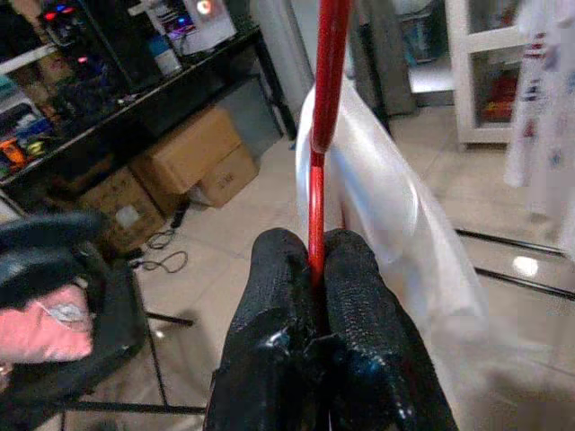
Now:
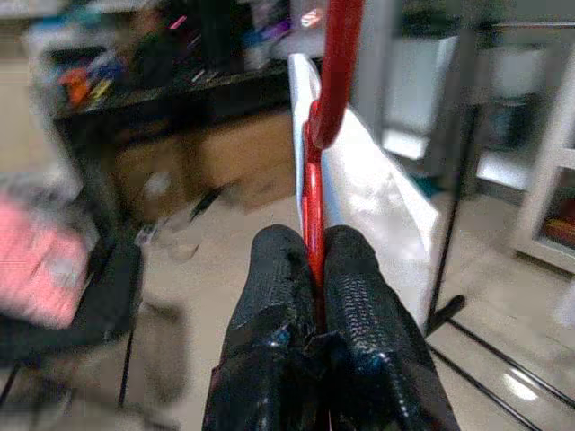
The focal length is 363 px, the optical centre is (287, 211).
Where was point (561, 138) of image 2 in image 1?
[461, 29]
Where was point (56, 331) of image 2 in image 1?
[80, 361]
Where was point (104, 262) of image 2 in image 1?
[102, 292]
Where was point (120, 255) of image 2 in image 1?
[114, 281]
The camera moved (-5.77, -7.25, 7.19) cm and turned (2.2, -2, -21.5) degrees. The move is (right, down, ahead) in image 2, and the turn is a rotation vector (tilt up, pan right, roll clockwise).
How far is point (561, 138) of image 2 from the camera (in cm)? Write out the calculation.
In image 1: (461, 29)
Lens distortion: small
Corrected for the turn = (461, 29) rotated by (-2.2, 2, 21.5) degrees = (527, 121)
Shift in x = 527 - 561 = -34 px
Pixels from centre = 527 - 287 = 240 px
Depth = (focal length * move right - pixels from centre * move ahead) / shift = (363 * (-5.77) - 240 * 7.19) / (-34) = (-2094.51 - 1725.6) / (-34) = -3820.11 / (-34) = 112.4 cm
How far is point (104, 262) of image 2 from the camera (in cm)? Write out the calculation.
In image 1: (102, 292)
Lens distortion: small
Corrected for the turn = (102, 292) rotated by (-2.2, 2, 21.5) degrees = (97, 234)
Shift in y = 234 - 262 = -28 px
Pixels from centre = 234 - 211 = 23 px
Depth = (focal length * move down - pixels from centre * move ahead) / shift = (363 * (-7.25) - 23 * 7.19) / (-28) = (-2631.75 - 165.37) / (-28) = -2797.12 / (-28) = 99.9 cm
